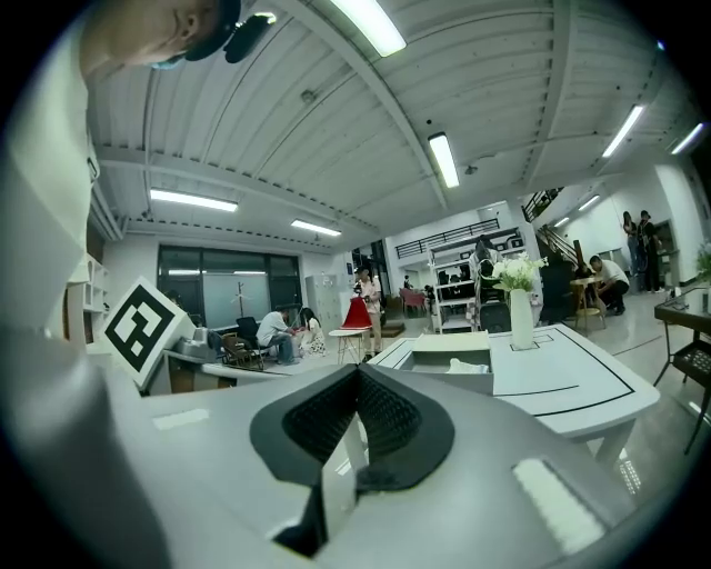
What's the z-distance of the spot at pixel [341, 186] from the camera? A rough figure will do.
Roughly 254 cm from the viewpoint.
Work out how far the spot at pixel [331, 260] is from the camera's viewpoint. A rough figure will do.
The spot at pixel [331, 260] sits about 549 cm away.
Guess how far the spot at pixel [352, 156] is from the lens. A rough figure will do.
192 cm from the camera.
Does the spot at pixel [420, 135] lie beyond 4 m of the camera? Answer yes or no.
no
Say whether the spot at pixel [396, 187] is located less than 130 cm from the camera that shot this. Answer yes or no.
no
